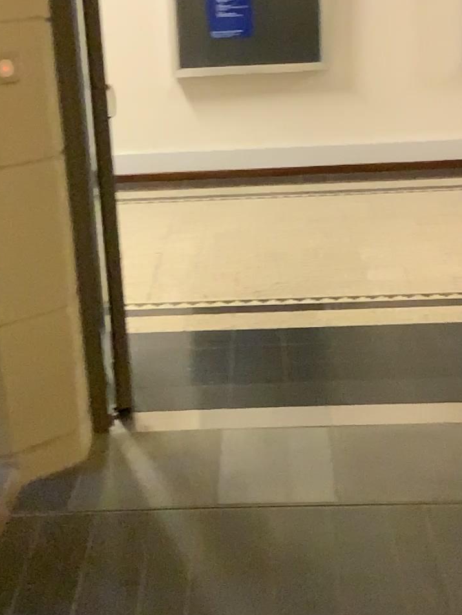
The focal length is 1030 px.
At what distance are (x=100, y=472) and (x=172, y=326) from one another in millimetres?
1227

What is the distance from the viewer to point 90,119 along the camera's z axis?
10.1 feet

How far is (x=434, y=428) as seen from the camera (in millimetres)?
3249

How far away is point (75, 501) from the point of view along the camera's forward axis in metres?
2.91

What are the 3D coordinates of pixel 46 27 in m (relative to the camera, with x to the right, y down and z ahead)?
(-0.50, -0.77, 2.78)

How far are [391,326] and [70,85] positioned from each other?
174 cm

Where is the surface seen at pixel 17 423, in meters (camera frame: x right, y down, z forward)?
(-0.62, 0.34, 2.99)

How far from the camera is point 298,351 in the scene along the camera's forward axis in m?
3.95

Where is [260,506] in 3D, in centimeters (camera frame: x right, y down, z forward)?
(8, 55, 286)

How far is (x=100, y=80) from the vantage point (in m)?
3.10

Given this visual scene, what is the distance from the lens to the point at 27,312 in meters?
2.94

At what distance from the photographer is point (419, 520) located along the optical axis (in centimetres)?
274

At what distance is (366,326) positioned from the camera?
4.15 meters

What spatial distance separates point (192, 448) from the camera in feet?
10.4
